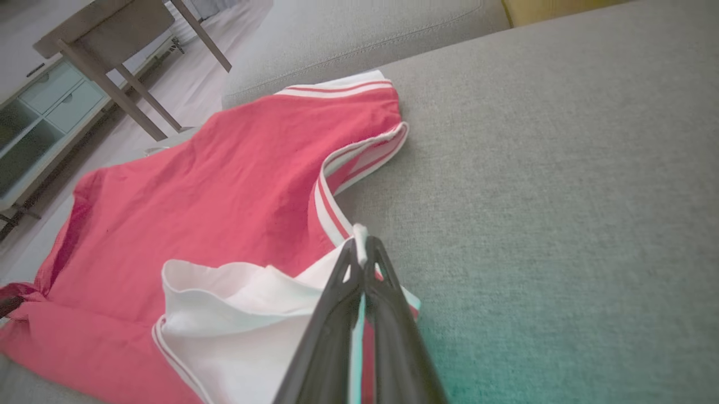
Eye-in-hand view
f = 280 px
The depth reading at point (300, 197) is 18 centimeters.
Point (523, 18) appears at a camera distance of 39 centimeters.
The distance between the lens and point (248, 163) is 23 centimeters.
